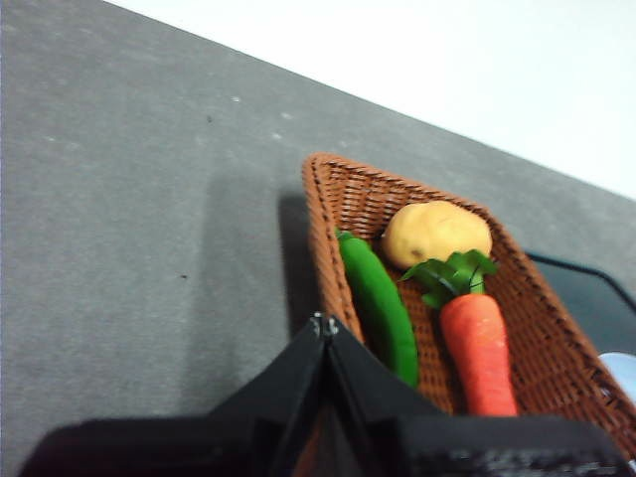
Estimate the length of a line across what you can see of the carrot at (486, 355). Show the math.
Actual size ≈ 3.5 cm
Opposite edges: (455, 365), (507, 350)
Size in the image = √((507 - 455)² + (365 - 350)²) = 54 px
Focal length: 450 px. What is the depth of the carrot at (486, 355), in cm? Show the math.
Depth = focal length × actual size / size in the image = 450 × 3.5 / 54 = 29.2 cm
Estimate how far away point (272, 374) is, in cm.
9.4
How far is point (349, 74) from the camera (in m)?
0.754
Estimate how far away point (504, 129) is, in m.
0.869
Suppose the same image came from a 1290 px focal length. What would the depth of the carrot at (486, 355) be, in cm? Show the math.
Depth = focal length × actual size / size in the image = 1290 × 3.5 / 54 = 83.6 cm
